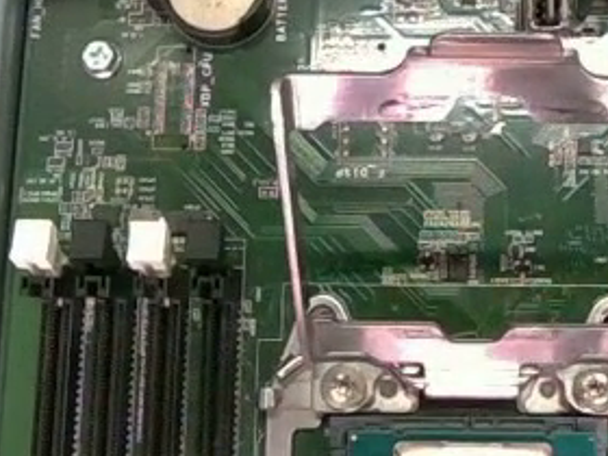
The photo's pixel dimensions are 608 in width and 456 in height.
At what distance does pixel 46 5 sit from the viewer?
18.5cm

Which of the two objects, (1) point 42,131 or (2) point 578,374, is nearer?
(2) point 578,374

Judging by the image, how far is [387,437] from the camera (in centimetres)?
15.7

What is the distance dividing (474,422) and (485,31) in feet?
0.25

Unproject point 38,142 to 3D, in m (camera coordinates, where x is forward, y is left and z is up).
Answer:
(0.181, 0.053, 0.017)

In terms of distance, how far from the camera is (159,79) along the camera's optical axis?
17.9 centimetres

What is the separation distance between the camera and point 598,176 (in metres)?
0.16

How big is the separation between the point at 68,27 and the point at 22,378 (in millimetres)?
71

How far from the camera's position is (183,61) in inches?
7.06

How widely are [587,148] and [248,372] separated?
0.08m

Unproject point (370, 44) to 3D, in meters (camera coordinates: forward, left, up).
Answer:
(0.175, -0.014, 0.037)

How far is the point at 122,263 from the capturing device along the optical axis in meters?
0.17

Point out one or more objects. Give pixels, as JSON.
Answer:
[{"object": "upraised cover", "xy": [489, 74]}]

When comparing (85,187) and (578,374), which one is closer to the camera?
(578,374)

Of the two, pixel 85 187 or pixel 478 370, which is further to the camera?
pixel 85 187

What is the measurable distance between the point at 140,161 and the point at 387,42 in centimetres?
5.5

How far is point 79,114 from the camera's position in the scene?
181 millimetres

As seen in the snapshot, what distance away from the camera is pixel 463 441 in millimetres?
155
